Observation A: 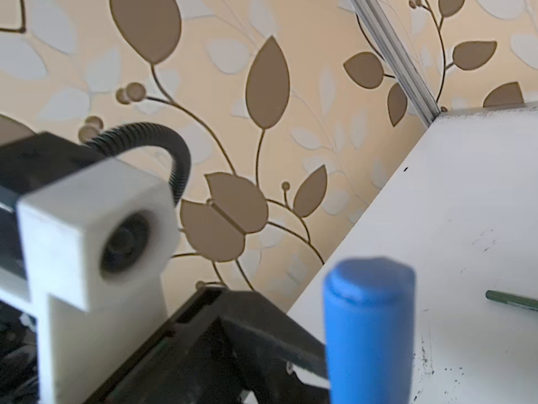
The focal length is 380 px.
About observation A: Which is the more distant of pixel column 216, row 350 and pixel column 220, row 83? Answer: Pixel column 220, row 83
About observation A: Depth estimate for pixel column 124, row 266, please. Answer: 12.2 centimeters
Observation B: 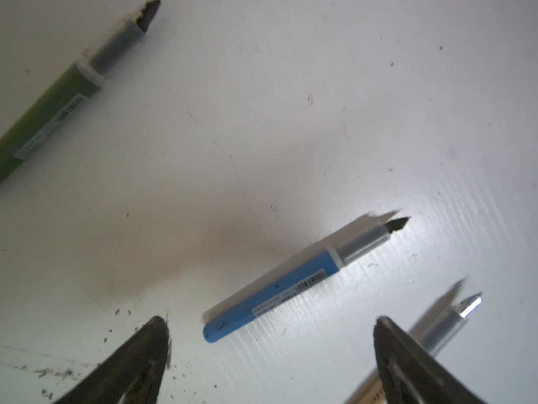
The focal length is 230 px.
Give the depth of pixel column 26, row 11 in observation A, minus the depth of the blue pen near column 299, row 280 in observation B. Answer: 51.0 centimeters
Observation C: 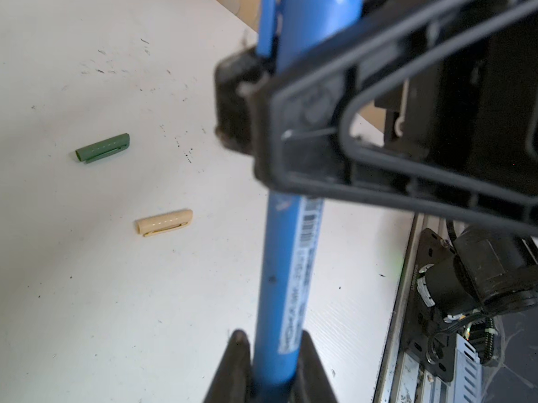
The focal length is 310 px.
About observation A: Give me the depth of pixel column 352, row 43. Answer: 77.3 centimeters
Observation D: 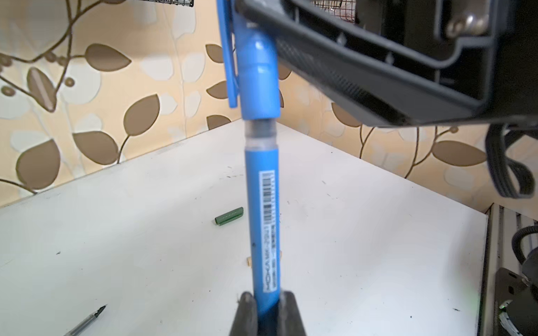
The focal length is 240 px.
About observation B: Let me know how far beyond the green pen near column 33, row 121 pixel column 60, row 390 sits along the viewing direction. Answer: 3.3 centimeters
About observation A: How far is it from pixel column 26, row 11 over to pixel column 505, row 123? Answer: 72.3 centimeters
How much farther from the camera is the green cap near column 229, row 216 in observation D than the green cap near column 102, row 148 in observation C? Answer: 10.2 centimeters
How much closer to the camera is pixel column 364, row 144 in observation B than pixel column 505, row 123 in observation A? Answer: 46.5 centimeters
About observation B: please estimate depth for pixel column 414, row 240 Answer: 12.2 centimeters
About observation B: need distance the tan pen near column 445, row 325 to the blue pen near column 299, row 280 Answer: 8.6 centimeters
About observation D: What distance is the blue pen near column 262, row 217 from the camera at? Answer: 7.7 centimeters
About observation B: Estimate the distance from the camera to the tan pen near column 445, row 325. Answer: 12.3 centimeters
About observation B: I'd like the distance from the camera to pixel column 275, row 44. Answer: 10.6 centimeters
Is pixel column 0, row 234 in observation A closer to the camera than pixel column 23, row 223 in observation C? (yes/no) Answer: Yes
